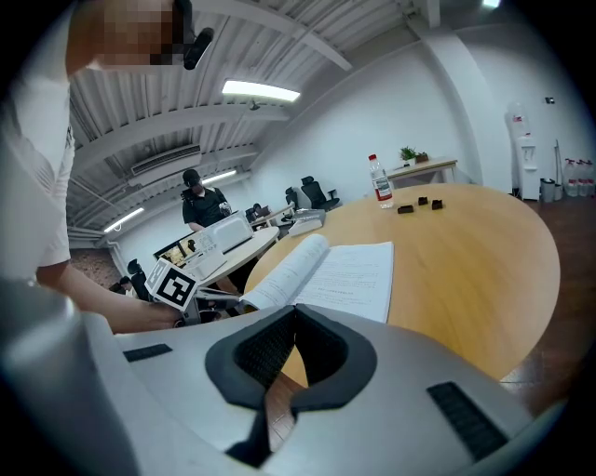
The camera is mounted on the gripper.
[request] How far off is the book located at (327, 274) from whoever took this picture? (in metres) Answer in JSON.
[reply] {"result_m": 0.308}
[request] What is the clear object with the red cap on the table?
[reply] A plastic bottle
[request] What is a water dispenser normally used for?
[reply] It is used to serve drinking water.
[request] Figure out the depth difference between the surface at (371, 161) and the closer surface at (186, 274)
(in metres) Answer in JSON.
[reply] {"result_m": 0.290}
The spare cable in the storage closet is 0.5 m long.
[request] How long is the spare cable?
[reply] 0.5 m
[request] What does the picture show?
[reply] A gripper's view of an office with an open book and a bottle on a round-edged wooden table, and people nearby.
